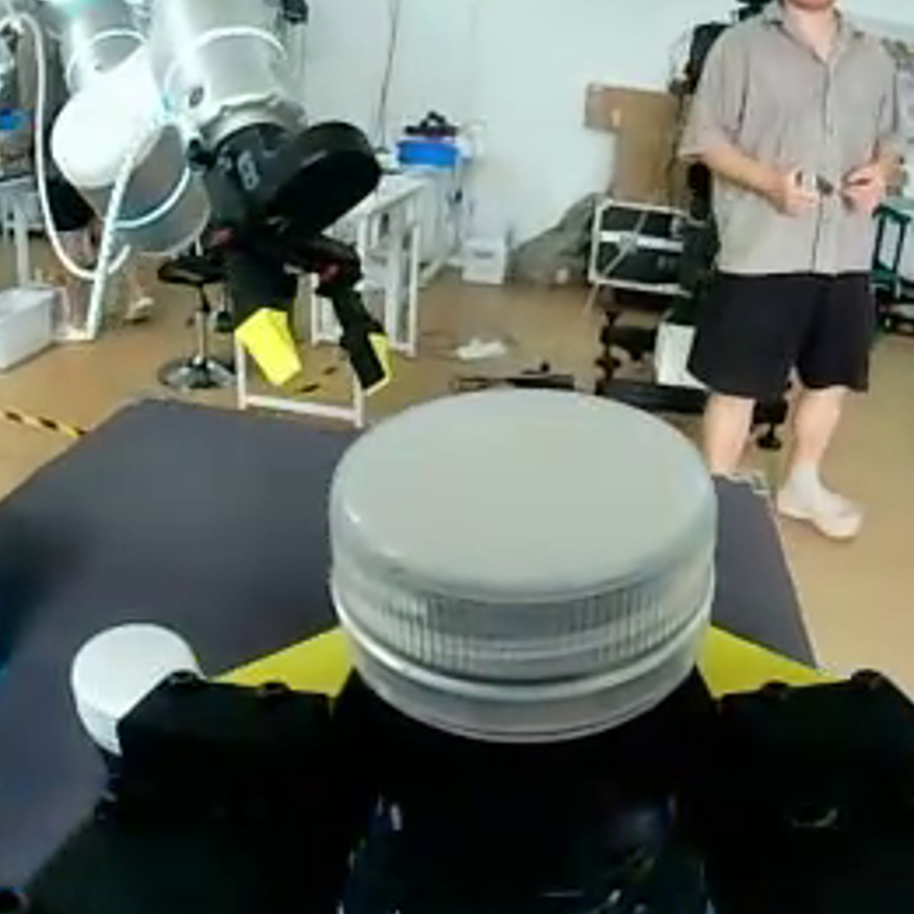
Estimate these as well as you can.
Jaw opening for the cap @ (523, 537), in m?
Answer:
0.043 meters
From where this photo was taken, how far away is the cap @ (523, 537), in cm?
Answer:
7.6 centimeters
